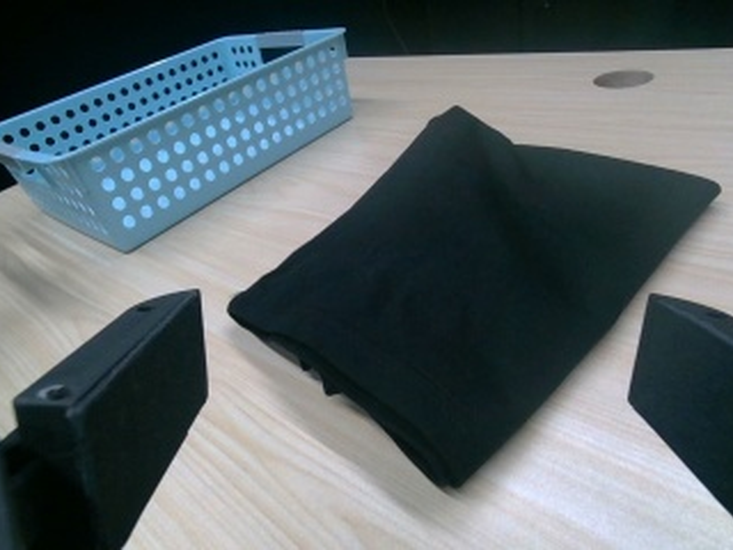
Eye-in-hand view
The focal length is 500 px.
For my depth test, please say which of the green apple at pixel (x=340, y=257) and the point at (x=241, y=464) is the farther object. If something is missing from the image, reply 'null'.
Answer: null
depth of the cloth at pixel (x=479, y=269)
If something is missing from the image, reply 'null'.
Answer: 243 millimeters.
